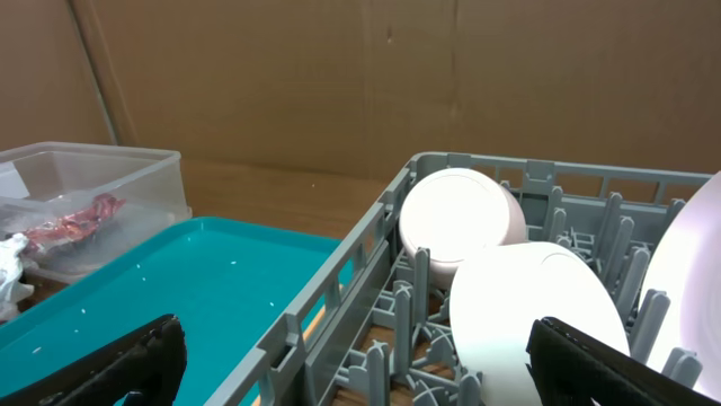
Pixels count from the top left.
How deep is the red wrapper @ (76, 218) relative to the fingertips, in the gripper's pointing direction, in millimeters? Use a full sentence. Along where the gripper points, the separation between its tips and the red wrapper @ (76, 218) is 277 mm.
Tell me the sideways distance I'd have to cover to line up with the red wrapper @ (76, 218). Report lengths in millimeters. Use a full sentence. For the fingers to line up with the red wrapper @ (76, 218), the hand should shift 308 mm to the left.
